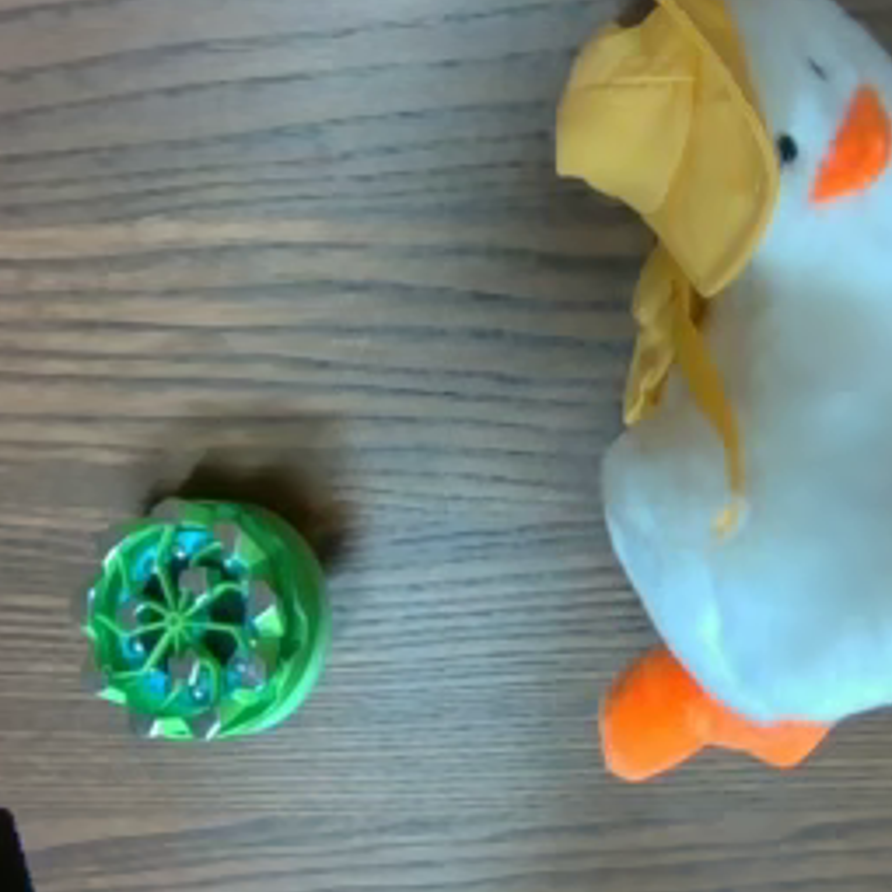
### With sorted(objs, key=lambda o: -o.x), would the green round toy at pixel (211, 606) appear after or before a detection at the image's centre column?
after

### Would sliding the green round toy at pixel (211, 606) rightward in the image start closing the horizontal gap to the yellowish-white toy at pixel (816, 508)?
yes

